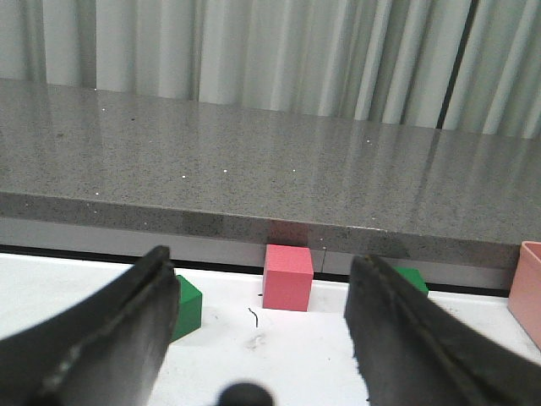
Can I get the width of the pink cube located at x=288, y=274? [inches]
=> 2.3
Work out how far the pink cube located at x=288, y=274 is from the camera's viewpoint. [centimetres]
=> 51.9
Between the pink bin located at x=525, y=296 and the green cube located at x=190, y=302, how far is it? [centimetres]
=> 44.0
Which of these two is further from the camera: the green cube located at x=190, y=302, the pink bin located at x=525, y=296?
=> pink bin
